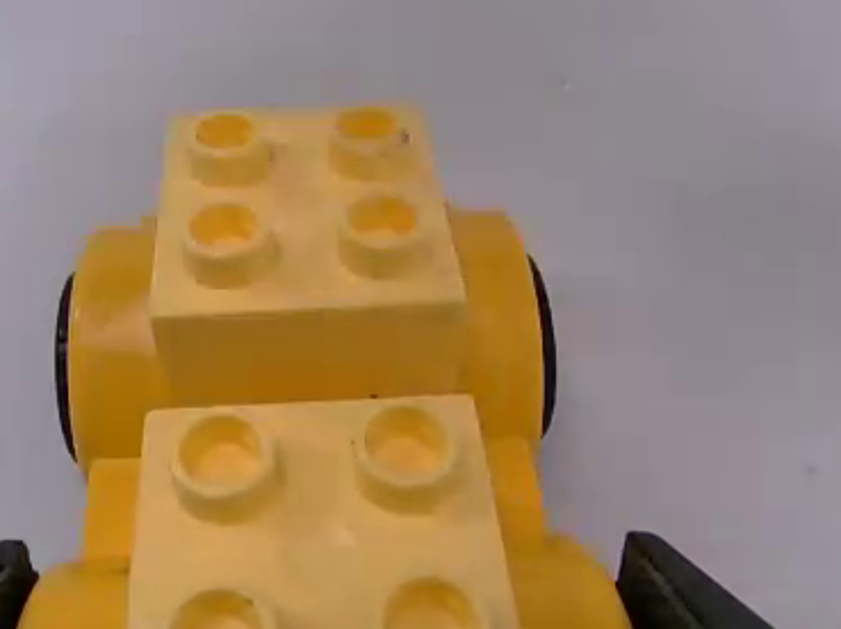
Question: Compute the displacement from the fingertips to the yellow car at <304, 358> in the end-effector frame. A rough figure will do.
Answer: Left: 0.00 m, up: 0.02 m, forward: 0.01 m

